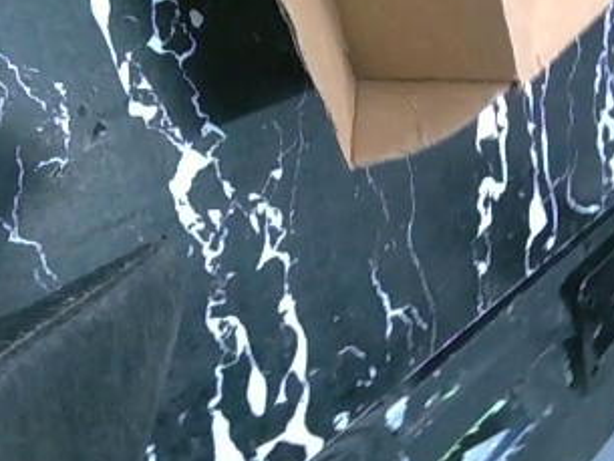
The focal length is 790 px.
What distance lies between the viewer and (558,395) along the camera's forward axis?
388 millimetres

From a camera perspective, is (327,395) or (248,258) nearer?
(248,258)

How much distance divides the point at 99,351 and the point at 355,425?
0.177 meters

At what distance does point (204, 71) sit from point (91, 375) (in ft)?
0.373

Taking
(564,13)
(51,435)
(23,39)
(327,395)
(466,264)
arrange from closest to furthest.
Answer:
(51,435) < (23,39) < (564,13) < (327,395) < (466,264)

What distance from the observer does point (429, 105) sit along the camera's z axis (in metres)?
0.209

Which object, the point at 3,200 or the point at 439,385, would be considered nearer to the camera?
the point at 3,200

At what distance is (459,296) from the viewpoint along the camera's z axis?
31.3 centimetres

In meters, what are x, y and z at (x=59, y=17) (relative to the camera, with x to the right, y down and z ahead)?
(-0.055, -0.048, 0.184)

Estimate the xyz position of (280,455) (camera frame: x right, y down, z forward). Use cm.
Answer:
(-0.7, 7.0, 25.7)

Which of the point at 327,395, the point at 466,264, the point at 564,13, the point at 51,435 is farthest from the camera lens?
the point at 466,264

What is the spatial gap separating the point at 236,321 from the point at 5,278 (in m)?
0.069

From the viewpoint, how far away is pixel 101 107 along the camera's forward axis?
0.195 meters

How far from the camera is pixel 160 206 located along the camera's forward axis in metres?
0.211

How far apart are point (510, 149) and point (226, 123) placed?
0.485ft

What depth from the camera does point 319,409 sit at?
26.6cm

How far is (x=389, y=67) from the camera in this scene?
0.745 ft

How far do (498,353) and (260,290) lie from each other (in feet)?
0.486

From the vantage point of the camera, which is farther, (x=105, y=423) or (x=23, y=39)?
(x=23, y=39)

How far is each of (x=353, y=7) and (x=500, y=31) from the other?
4.5 cm

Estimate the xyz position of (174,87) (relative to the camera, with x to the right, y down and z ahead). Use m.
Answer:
(-0.034, -0.037, 0.207)

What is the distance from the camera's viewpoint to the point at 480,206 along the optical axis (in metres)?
0.313

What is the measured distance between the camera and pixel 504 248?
332mm
